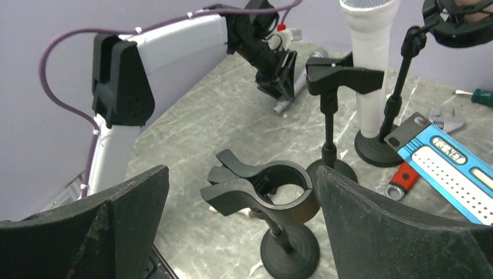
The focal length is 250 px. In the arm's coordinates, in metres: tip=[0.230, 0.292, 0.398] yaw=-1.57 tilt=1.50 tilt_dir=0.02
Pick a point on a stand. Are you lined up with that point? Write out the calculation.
Stand: pixel (331, 72)
Going straight down, the gripper lands at: (264, 206)
Error right in the image ≈ 0.076 m
Error up in the image ≈ 0.144 m
Image right, in the arm's axes = (cos(yaw), sin(yaw)) = (cos(-1.57), sin(-1.57)) = (0.001, -1.000)
Image up, in the arm's axes = (-sin(yaw), cos(yaw)) = (1.000, 0.001)
Move = error right × image right + error up × image up = 0.076 × (0.001, -1.000) + 0.144 × (1.000, 0.001) = (0.144, -0.076) m
Target = tip + move = (0.230, 0.292) + (0.144, -0.076) = (0.374, 0.216) m
Distance to move = √(0.144² + (-0.076)²) = 0.163 m
Lined up (within 0.02 m)? 0.163 ≥ 0.02, so no
